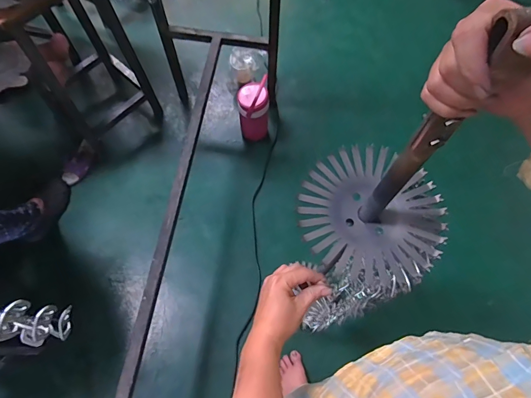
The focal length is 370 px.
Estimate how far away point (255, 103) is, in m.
1.289
